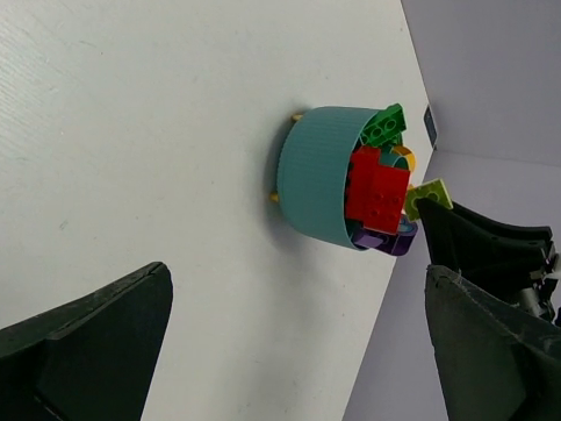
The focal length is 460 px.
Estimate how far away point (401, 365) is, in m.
0.858
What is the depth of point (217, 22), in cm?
37.5
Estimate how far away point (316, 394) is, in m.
0.691
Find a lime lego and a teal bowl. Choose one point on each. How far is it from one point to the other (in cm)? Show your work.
Lime lego: pixel (431, 193), depth ≈ 44.8 cm
Teal bowl: pixel (316, 178), depth ≈ 43.4 cm
Difference in the image plane ≈ 11.4 cm
Depth difference = 44.8 - 43.4 = 1.4 cm
Straight-line distance = √(difference in the image plane² + depth difference²) = √(11.4² + 1.4²) = 11.5 cm
